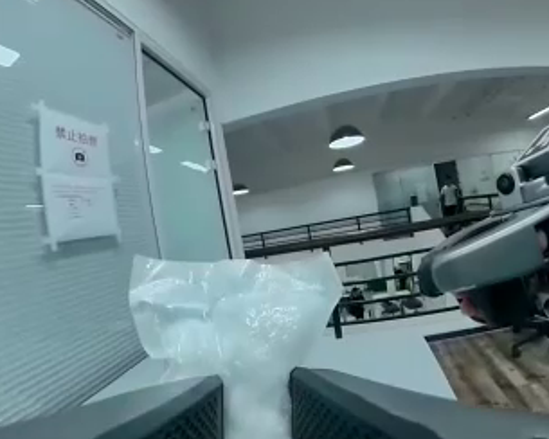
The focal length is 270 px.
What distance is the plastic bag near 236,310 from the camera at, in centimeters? around 12 centimeters
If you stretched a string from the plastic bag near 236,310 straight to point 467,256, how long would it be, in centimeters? around 15 centimeters
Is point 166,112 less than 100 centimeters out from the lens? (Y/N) N
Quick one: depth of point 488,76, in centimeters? around 197 centimeters
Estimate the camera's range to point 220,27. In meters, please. around 2.31 meters
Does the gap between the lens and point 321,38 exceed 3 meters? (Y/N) N
